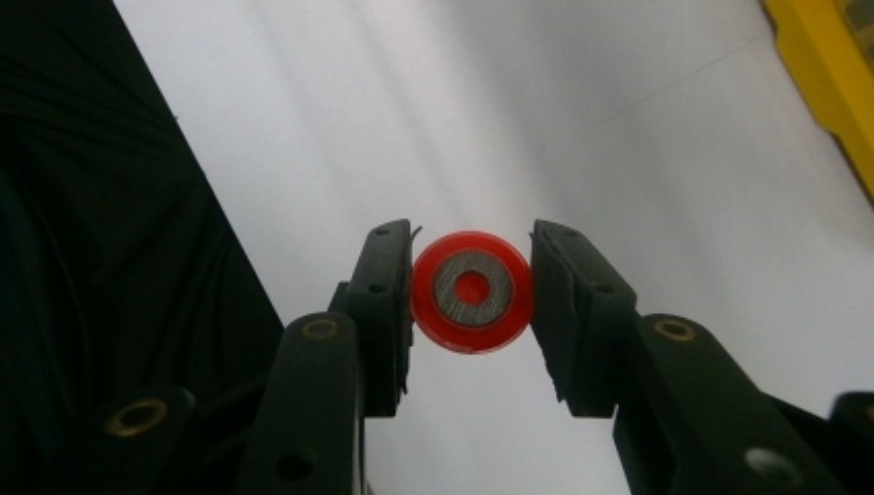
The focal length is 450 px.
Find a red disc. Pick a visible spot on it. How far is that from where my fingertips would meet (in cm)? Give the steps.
Where the fingertips would meet: at (471, 273), depth ≈ 11.2 cm
Red disc: at (468, 339), depth ≈ 9.0 cm
Forward = object depth − fingertip depth = 9.0 − 11.2 = -2.2 cm
Right of the fingertips ≈ -0.2 cm
Down from the fingertips ≈ 1.2 cm
Straight-line distance = √(forward² + right² + down²) = √((-2.2)² + (-0.2)² + 1.2²) = 2.5 cm
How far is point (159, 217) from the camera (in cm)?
32.9
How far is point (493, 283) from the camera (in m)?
0.093
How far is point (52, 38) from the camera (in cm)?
30.9
